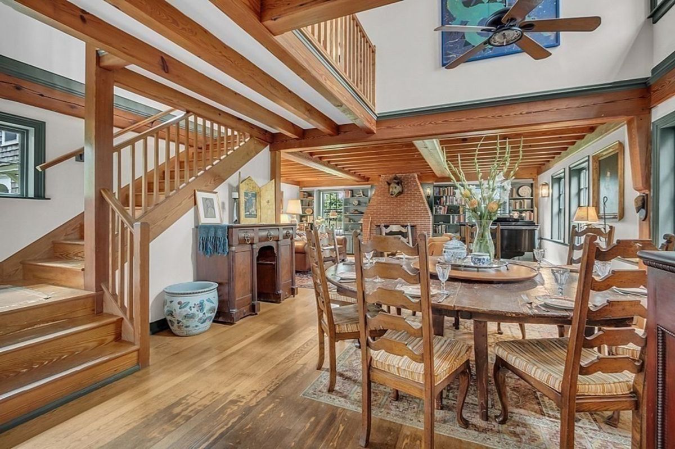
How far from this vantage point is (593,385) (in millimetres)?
1317

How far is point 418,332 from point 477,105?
10.3 ft

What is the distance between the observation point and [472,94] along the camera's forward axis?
3619mm

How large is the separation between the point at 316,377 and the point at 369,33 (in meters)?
4.20

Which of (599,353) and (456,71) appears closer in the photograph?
(599,353)

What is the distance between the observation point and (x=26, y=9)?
173cm

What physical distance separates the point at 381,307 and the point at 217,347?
4.91 feet

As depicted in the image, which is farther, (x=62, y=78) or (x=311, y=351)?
(x=62, y=78)

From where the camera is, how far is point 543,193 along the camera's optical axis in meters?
7.07

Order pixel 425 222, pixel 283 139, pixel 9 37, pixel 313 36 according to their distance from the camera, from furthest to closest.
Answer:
1. pixel 425 222
2. pixel 283 139
3. pixel 9 37
4. pixel 313 36

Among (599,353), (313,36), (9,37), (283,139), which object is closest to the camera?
(599,353)

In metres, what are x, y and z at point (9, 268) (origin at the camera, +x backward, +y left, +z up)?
(-2.86, 3.01, -0.41)

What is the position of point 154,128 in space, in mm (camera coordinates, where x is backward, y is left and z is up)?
(-3023, 1774, 929)

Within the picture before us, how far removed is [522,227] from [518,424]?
231 inches

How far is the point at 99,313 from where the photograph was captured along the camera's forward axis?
8.11 feet

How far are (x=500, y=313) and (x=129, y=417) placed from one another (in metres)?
2.09

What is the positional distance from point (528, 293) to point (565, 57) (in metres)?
2.90

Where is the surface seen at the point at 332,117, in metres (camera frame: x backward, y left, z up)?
(-4.05, 0.07, 1.39)

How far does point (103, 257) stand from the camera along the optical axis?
2.53 m

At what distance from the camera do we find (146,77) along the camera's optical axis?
9.29ft

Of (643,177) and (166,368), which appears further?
(643,177)

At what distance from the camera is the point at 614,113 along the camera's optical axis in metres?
3.12

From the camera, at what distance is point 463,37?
3.72 m
